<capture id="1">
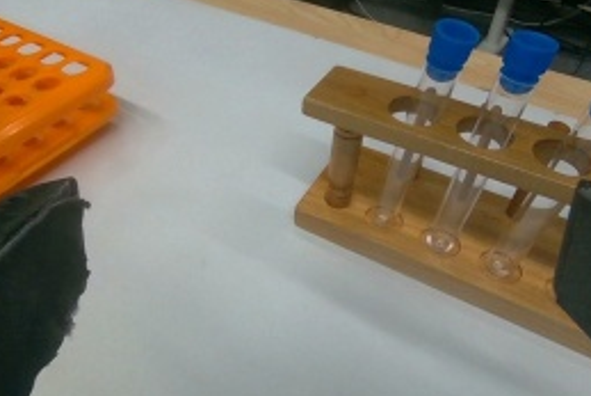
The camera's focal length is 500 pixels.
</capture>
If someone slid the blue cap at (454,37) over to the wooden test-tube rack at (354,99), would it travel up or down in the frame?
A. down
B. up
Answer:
A.
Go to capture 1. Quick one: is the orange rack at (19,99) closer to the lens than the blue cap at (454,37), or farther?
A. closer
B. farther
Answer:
B.
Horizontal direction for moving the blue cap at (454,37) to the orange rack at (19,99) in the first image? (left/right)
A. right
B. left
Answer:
B.
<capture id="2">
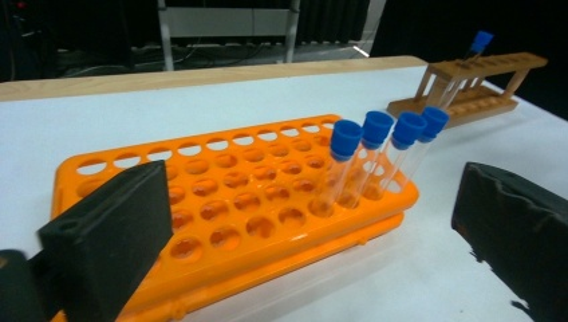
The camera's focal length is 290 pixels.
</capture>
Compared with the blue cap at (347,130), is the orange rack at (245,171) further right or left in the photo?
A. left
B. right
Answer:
A.
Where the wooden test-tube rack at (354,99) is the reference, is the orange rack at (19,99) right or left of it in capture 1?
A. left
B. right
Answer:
A.
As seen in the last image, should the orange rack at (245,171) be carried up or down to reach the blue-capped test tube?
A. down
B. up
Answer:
B.
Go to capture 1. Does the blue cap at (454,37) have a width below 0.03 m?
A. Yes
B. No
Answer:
A.
